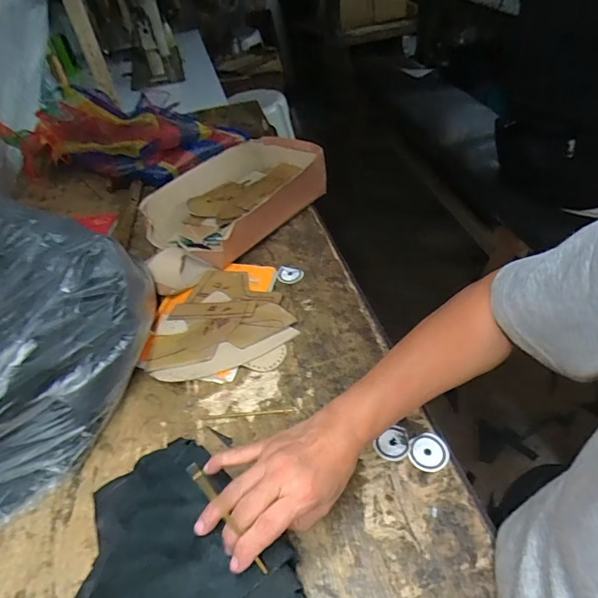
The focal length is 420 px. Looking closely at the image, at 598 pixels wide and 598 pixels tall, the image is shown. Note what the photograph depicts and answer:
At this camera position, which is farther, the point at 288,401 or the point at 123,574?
the point at 288,401

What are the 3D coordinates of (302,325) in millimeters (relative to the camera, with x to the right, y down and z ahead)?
(5, 36, 565)

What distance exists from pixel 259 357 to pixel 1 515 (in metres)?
0.30

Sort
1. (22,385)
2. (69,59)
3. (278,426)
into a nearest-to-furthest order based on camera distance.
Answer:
(22,385)
(278,426)
(69,59)

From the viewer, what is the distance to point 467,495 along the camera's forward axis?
395 millimetres

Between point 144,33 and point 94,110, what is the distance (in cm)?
75.1

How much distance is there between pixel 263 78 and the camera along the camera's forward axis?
2.11 m

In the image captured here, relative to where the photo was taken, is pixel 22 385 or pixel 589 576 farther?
pixel 22 385

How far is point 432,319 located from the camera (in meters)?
0.40

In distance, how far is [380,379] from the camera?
15.19 inches

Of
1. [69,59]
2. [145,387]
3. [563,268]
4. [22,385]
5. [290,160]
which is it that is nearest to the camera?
[563,268]

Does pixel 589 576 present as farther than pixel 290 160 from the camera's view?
No

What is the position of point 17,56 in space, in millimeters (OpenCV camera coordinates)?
(-621, -534, 926)

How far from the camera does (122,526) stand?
34.1 cm

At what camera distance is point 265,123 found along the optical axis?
1068mm

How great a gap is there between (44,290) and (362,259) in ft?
5.27

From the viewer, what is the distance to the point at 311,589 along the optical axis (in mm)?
354

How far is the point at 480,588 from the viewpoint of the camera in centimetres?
34.1

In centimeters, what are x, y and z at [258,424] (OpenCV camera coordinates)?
(-4.5, 13.9, 46.8)

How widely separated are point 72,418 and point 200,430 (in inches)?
5.11

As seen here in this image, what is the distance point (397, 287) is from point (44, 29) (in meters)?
1.57

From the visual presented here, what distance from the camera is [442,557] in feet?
1.18

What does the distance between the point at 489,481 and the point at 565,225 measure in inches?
28.07
